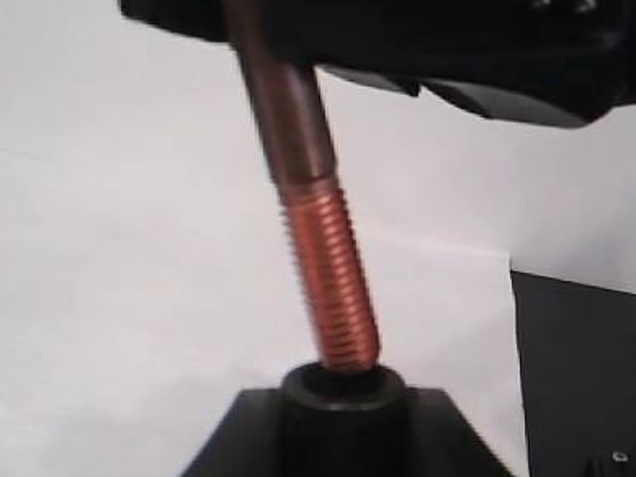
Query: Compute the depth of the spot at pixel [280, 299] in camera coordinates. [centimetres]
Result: 62.5
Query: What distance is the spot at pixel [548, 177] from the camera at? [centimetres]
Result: 71.3
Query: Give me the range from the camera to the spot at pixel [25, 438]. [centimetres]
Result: 44.6
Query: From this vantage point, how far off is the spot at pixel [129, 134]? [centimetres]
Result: 77.9
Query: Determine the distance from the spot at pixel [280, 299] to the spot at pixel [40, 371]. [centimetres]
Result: 19.0
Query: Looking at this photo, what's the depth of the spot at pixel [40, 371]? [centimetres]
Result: 50.4
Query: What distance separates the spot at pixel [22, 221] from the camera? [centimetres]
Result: 70.2
